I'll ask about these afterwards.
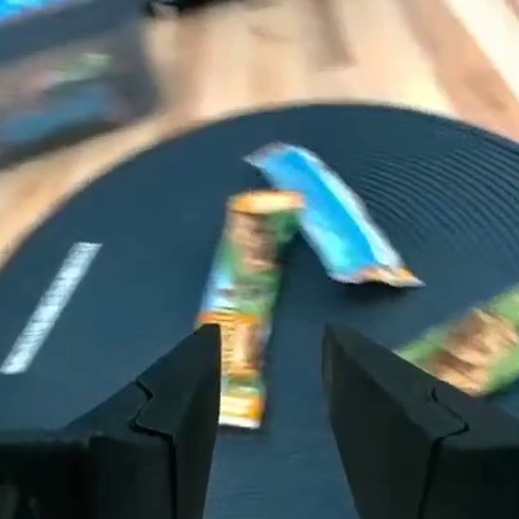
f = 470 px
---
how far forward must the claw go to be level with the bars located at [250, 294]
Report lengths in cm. 11.9 centimeters
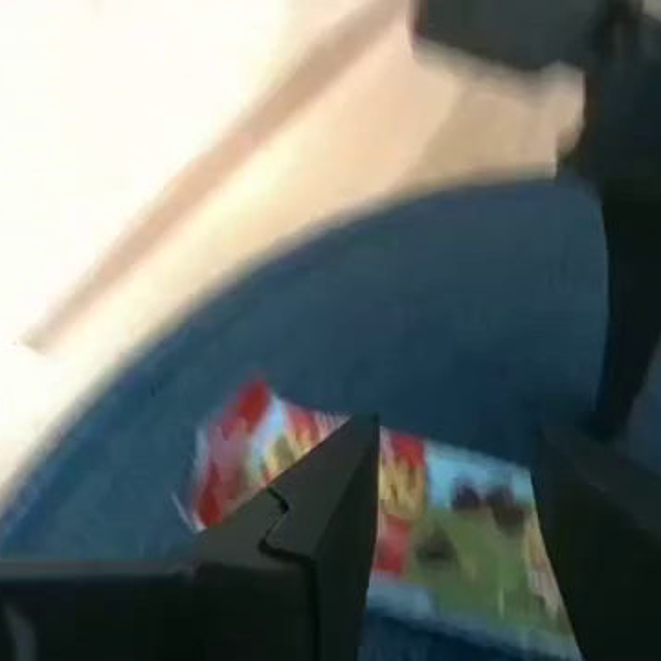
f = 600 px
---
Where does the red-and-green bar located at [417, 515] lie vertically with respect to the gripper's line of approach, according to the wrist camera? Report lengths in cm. Down: 2.6 centimeters
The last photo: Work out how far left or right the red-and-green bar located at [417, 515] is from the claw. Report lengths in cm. Left: 0.7 centimeters
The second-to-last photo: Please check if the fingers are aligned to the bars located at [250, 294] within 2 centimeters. No
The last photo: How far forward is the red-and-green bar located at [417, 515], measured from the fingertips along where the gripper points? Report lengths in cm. 1.2 centimeters
